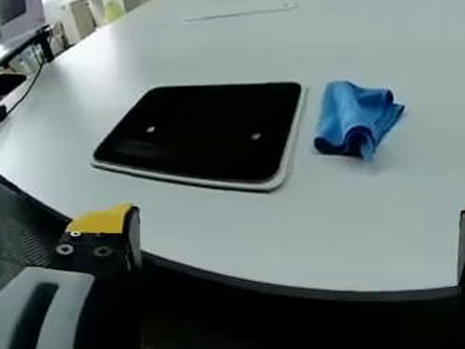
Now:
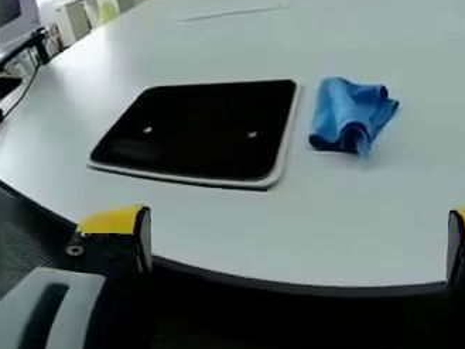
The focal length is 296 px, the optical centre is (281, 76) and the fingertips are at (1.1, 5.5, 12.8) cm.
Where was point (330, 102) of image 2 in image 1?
[335, 105]
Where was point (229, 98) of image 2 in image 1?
[236, 99]
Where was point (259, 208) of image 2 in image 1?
[263, 210]
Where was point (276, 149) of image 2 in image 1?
[280, 151]
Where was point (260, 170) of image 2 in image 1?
[264, 172]
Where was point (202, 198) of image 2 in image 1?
[206, 199]
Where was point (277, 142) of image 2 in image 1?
[282, 144]
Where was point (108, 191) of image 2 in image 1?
[110, 190]
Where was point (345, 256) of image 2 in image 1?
[352, 258]
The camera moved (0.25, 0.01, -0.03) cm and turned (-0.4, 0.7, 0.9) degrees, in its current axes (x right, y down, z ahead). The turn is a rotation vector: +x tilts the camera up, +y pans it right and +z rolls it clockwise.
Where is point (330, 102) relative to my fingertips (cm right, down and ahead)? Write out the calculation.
In image 1: (335, 105)
Lens distortion: small
Without the rotation = (335, 105) rotated by (0.4, -0.7, -0.9) degrees = (332, 102)
Parallax in x = 332 - 330 = 2 px, too small to triangulate
Depth by eye ≈ 28.5 cm
Right of the camera = (x - centre x) * depth / focal length = (330 - 281) * 28.5 / 296 = 4.7 cm
Down from the camera = (y - centre y) * depth / focal length = (102 - 76) * 28.5 / 296 = 2.5 cm
Offset = (right, down, depth) - fingertips = (4.7, 2.5, 28.5) - (1.1, 5.5, 12.8) = (3.6, -3.0, 15.7) cm
If I closed now, would that point be between the fingertips? no
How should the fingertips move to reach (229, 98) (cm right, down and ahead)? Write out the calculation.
In image 1: (236, 99)
Lens distortion: small
Without the rotation = (236, 99) rotated by (0.4, -0.7, -0.9) degrees = (233, 98)
Parallax in x = 233 - 229 = 4 px, too small to triangulate
Depth by eye ≈ 35.1 cm
Right of the camera ≈ -6.3 cm
Down from the camera ≈ 2.7 cm
Offset = (right, down, depth) - fingertips = (-6.3, 2.7, 35.1) - (1.1, 5.5, 12.8) = (-7.4, -2.8, 22.3) cm
If I closed now, would that point be between the fingertips? no
